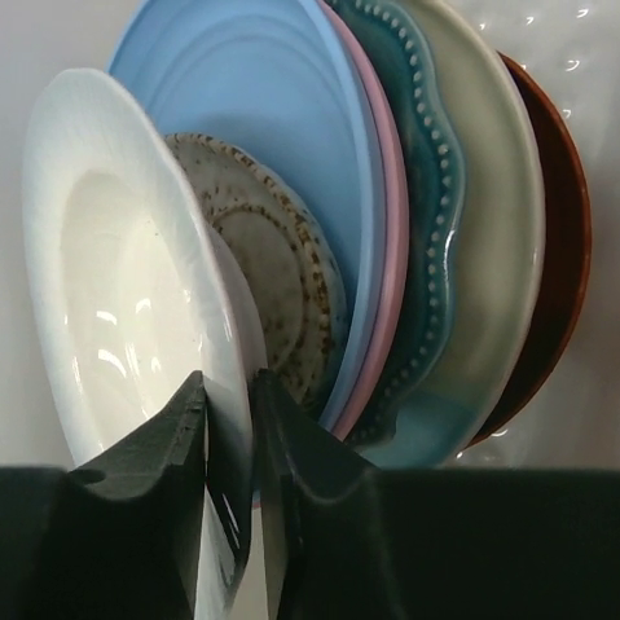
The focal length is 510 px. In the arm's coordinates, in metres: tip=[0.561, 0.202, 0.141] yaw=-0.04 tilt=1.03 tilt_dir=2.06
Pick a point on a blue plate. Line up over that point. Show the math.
Blue plate: at (256, 74)
Going straight down, the gripper lands at: (288, 371)
Gap right in the picture ≈ -0.012 m
Gap up in the picture ≈ 0.102 m
Picture right, in the arm's axes = (cos(yaw), sin(yaw)) = (cos(-0.04), sin(-0.04)) = (0.999, -0.040)
Picture up, in the arm's axes = (-sin(yaw), cos(yaw)) = (0.040, 0.999)
Move = gap right * picture right + gap up * picture up = -0.012 * (0.999, -0.040) + 0.102 * (0.040, 0.999) = (-0.008, 0.102) m
Target = tip + move = (0.561, 0.202) + (-0.008, 0.102) = (0.553, 0.304) m
Length of the move = sqrt((-0.008)^2 + 0.102^2) = 0.102 m
Lined up already (within 0.02 m)? 0.102 >= 0.02, so no
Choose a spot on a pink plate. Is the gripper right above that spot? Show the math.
Pink plate: at (386, 126)
Going straight down, the gripper lands at: (288, 371)
Gap right in the picture ≈ 0.043 m
Gap up in the picture ≈ 0.067 m
Picture right, in the arm's axes = (cos(yaw), sin(yaw)) = (cos(-0.04), sin(-0.04)) = (0.999, -0.040)
Picture up, in the arm's axes = (-sin(yaw), cos(yaw)) = (0.040, 0.999)
Move = gap right * picture right + gap up * picture up = 0.043 * (0.999, -0.040) + 0.067 * (0.040, 0.999) = (0.046, 0.065) m
Target = tip + move = (0.561, 0.202) + (0.046, 0.065) = (0.607, 0.267) m
Length of the move = sqrt(0.046^2 + 0.065^2) = 0.080 m
Lined up (within 0.02 m)? 0.080 >= 0.02, so no
